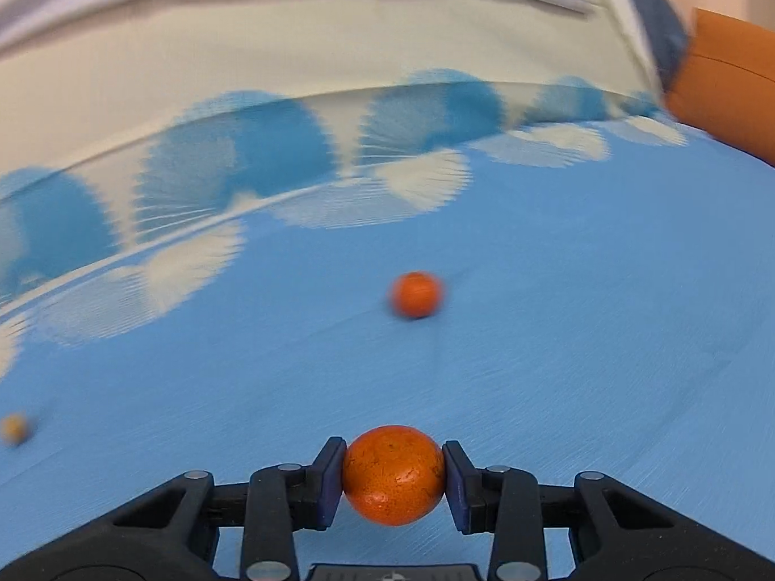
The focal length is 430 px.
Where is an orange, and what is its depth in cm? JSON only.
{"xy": [393, 470], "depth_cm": 12.0}
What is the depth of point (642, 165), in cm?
54.2
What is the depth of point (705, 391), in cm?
24.4
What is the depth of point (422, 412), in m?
0.259
